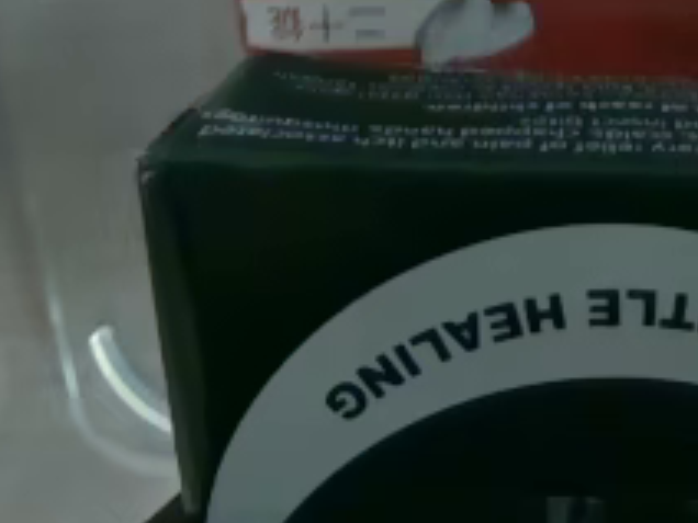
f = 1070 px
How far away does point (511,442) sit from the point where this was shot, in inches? about 3 in
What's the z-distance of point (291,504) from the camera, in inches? about 3 in
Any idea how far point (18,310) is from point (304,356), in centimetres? about 12 cm
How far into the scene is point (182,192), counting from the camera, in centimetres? about 7 cm
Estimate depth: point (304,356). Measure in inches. about 3 in
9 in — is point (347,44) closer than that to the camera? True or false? true
